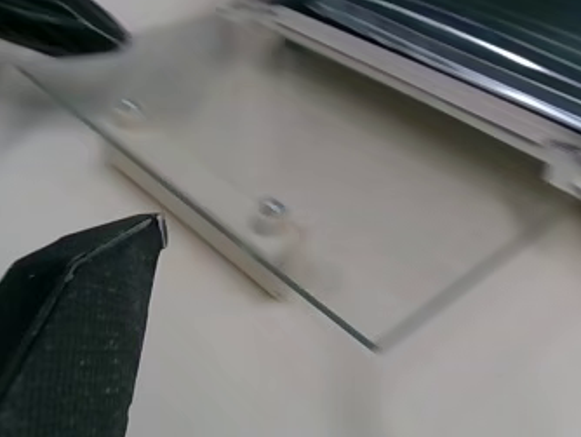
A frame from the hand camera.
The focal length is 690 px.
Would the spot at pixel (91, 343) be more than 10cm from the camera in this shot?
No
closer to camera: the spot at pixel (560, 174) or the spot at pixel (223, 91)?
spot at pixel (560, 174)
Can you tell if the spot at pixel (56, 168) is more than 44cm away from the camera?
No
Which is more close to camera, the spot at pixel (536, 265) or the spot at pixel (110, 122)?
spot at pixel (536, 265)
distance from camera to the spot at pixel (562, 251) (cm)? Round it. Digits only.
28
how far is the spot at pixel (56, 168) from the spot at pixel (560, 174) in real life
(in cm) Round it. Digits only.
23
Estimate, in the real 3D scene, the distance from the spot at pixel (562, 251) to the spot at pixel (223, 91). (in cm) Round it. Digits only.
21
